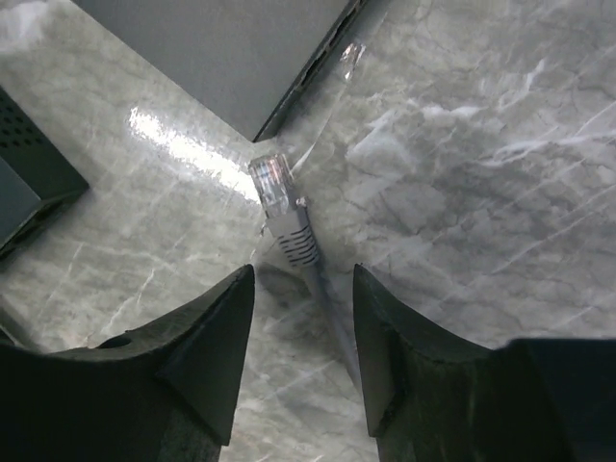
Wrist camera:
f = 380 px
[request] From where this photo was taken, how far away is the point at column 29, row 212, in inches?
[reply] About 5.3 inches
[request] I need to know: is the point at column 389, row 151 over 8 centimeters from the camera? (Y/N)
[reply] Y
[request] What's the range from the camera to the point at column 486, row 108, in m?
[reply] About 0.128 meters
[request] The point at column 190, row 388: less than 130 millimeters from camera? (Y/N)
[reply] Y
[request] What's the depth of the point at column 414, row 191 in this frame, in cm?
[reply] About 13.9 centimeters
